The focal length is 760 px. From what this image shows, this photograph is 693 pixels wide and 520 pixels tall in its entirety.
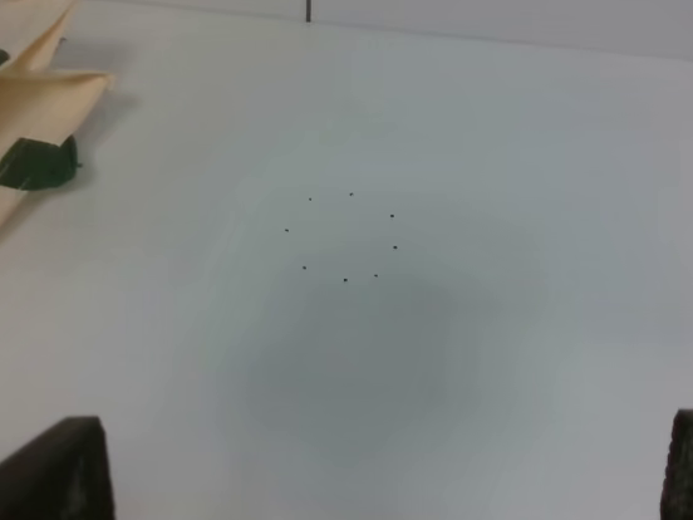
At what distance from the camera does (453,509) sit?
390 millimetres

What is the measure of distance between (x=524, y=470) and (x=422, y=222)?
0.633 feet

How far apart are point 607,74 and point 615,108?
50mm

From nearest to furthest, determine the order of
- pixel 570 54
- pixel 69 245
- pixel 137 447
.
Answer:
pixel 137 447, pixel 69 245, pixel 570 54

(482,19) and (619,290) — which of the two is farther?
(482,19)

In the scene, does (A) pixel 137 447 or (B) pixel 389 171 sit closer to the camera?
(A) pixel 137 447

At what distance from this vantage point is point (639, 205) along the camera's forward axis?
0.553 meters

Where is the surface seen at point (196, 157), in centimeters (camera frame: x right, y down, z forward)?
(-11.2, -7.6, 57.5)

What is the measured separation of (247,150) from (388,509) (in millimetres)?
302

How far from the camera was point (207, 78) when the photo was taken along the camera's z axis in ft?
2.115

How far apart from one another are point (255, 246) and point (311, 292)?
0.055 meters

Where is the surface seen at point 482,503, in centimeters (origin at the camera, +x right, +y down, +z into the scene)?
(7.0, 12.5, 39.3)

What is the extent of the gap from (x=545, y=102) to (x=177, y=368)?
1.244 ft

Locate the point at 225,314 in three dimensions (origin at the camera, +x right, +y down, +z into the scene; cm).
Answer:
(-7.5, 3.4, 47.3)

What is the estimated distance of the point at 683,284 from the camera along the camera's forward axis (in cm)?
50.2

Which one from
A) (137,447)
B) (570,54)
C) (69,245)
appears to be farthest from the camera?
(570,54)

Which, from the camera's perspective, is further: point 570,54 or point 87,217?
point 570,54

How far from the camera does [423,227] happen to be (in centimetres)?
53.2

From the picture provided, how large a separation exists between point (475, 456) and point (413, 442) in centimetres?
3.4

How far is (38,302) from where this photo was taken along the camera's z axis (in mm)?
476

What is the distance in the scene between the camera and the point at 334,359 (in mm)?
452

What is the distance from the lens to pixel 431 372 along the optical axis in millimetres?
447

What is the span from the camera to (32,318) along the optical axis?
1.532ft
